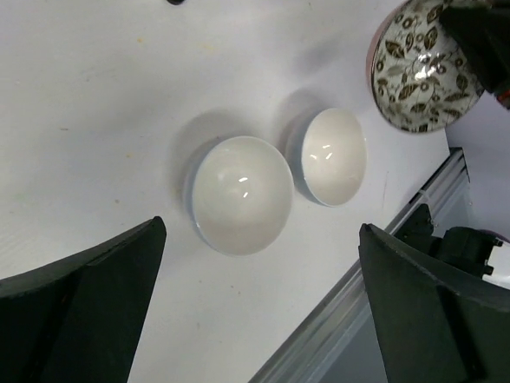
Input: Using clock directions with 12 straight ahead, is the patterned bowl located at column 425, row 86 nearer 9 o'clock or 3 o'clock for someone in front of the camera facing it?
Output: 9 o'clock
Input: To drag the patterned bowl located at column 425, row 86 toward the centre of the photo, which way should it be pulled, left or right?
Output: left
